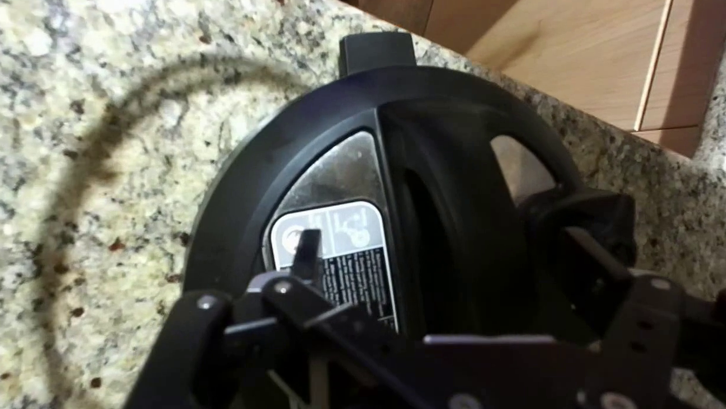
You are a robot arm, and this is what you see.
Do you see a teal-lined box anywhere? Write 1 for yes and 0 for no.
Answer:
0
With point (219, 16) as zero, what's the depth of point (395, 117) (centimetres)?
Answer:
-2.7 centimetres
